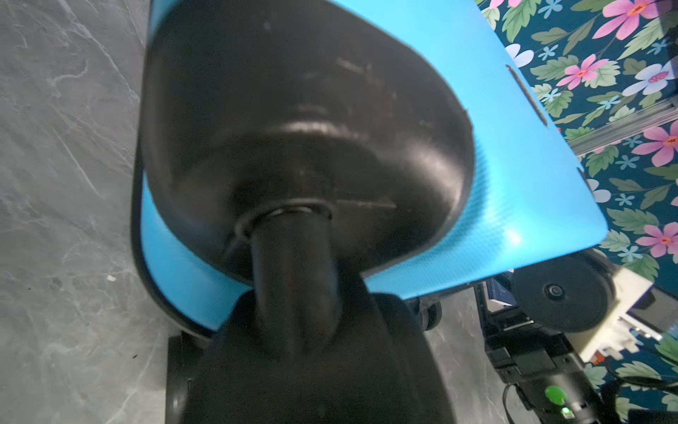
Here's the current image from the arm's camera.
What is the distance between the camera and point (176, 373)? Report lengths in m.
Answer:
approximately 0.08 m
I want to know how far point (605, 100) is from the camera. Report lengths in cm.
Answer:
approximately 52 cm
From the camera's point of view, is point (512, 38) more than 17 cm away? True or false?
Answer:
true
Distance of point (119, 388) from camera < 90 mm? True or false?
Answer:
false
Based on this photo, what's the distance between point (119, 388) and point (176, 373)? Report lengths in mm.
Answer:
approximately 165 mm
